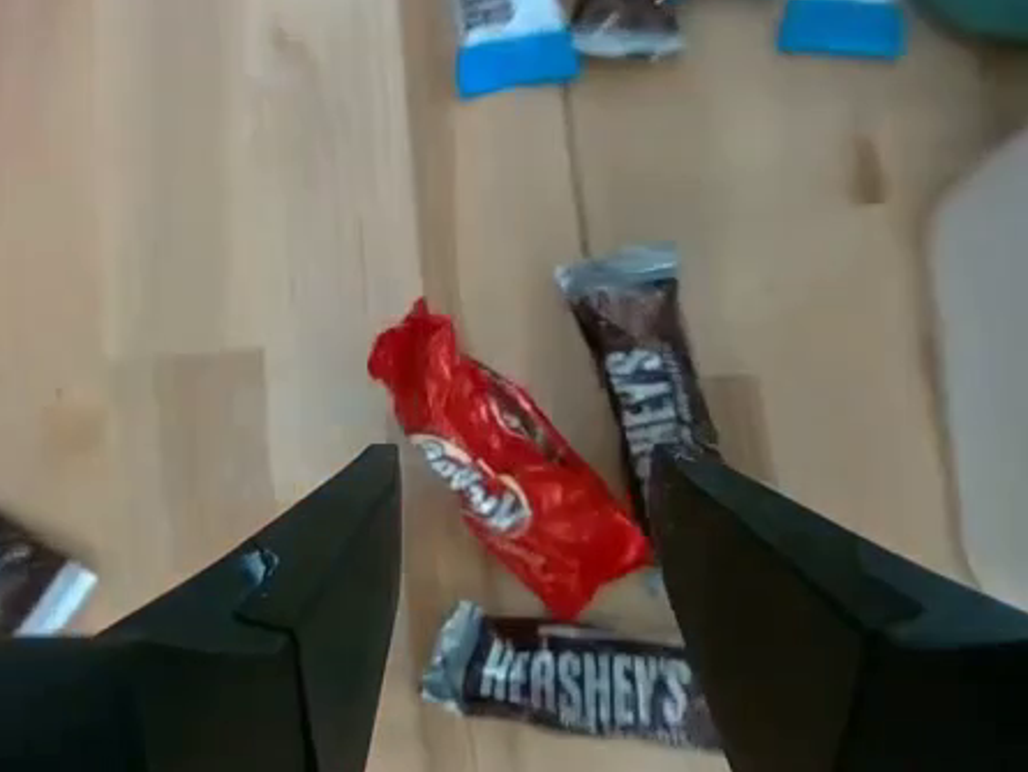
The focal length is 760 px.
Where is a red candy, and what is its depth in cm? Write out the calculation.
Location: (541, 514)
Endpoints: (386, 333), (604, 582)
Span in pixels = √((604 - 386)² + (582 - 333)²) = 331 px
Physical span ≈ 7.9 cm
Distance = focal length · physical span / span in pixels = 760 · 7.9 / 331 = 18.1 cm
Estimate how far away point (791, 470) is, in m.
0.198
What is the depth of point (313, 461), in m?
0.197
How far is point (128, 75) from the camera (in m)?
0.212
